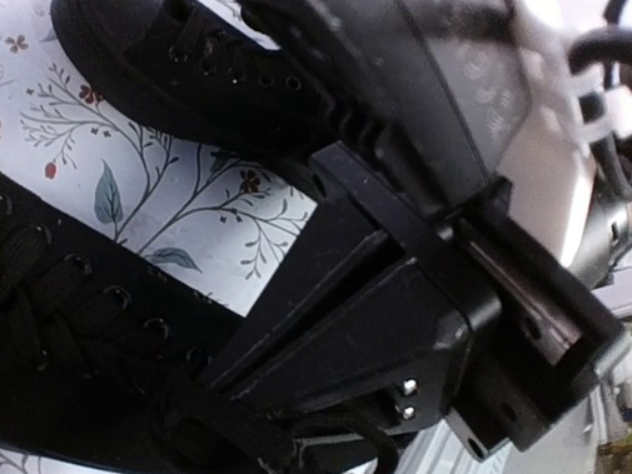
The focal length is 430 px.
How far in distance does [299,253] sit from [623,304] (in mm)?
816

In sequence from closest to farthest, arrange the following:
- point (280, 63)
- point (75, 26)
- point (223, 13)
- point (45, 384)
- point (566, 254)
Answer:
point (566, 254), point (45, 384), point (75, 26), point (280, 63), point (223, 13)

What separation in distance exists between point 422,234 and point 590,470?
0.876 m

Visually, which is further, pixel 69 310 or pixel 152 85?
pixel 152 85

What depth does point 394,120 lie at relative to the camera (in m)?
0.048

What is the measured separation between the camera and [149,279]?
0.134 metres

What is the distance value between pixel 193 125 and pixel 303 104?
59 millimetres

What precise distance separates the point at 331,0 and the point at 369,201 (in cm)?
7.3

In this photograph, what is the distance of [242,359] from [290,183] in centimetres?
18.1

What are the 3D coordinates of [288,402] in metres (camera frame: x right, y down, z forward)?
(-0.006, 0.037, 0.090)

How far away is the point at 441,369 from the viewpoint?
8.9cm

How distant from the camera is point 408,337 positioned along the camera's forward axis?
0.083 metres

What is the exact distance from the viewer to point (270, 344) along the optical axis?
0.098 m

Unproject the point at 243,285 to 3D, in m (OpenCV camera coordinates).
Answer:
(-0.038, 0.026, 0.220)

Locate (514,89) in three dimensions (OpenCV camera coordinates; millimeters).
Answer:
(28, -21, 53)

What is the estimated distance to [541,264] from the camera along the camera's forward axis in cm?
8.6

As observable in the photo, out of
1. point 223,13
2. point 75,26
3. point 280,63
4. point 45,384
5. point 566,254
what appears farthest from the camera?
point 223,13

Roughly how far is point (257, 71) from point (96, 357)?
0.159 m

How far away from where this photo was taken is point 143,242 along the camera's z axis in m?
0.187

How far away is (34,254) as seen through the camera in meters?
0.106

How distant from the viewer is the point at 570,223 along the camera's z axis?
79mm

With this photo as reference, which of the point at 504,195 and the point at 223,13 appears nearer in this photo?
the point at 504,195
